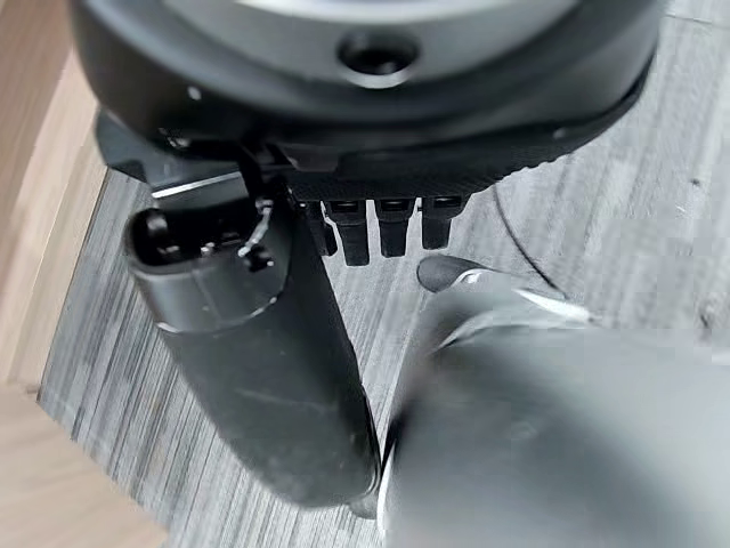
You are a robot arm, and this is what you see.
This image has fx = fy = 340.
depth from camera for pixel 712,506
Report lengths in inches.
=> Looks like 2.9 in.
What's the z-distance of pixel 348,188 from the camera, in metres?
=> Pixel 348,188 sits about 0.072 m away.
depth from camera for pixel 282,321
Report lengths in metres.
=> Estimated at 0.066 m.
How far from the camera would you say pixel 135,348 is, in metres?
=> 0.615 m.
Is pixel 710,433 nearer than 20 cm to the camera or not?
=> yes
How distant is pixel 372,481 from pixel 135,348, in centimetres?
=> About 66.2 cm.
